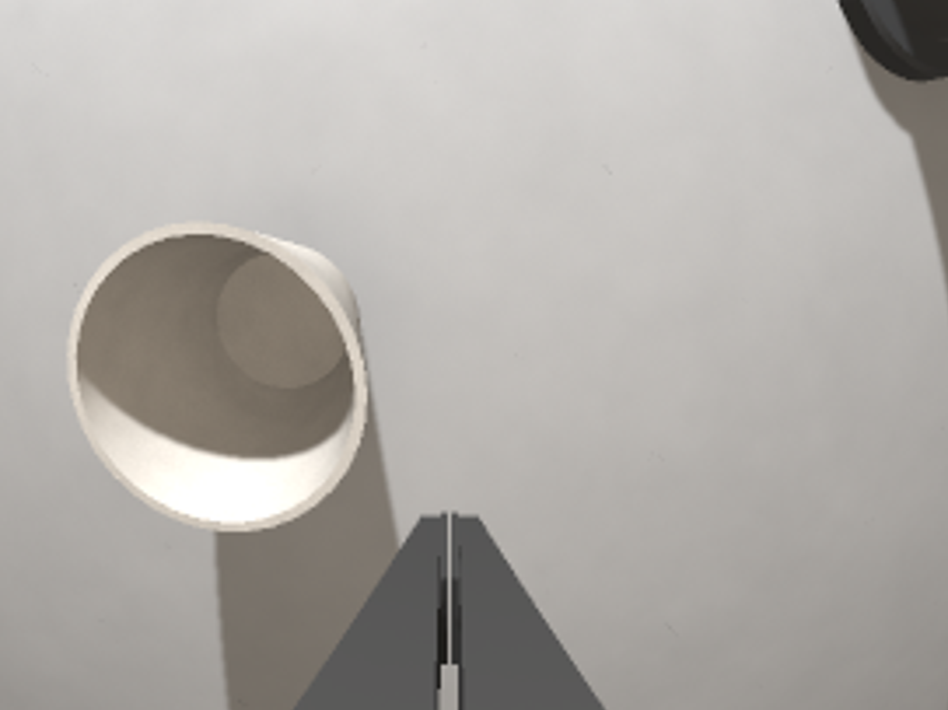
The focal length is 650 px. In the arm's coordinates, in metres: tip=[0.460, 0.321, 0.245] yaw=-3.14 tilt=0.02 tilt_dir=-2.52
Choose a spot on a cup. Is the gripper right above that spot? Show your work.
Cup: pixel (218, 375)
Going straight down, the gripper lands at: (443, 349)
Gap right in the image ≈ -0.085 m
Gap up in the image ≈ -0.007 m
Image right, in the arm's axes = (cos(yaw), sin(yaw)) = (cos(-3.14), sin(-3.14)) = (-1.000, -0.002)
Image up, in the arm's axes = (-sin(yaw), cos(yaw)) = (0.002, -1.000)
Move = gap right × image right + gap up × image up = -0.085 × (-1.000, -0.002) + (-0.007) × (0.002, -1.000) = (0.085, 0.007) m
Target = tip + move = (0.460, 0.321) + (0.085, 0.007) = (0.545, 0.328) m
Distance to move = √(0.085² + 0.007²) = 0.085 m
Lined up (within 0.02 m)? 0.085 ≥ 0.02, so no
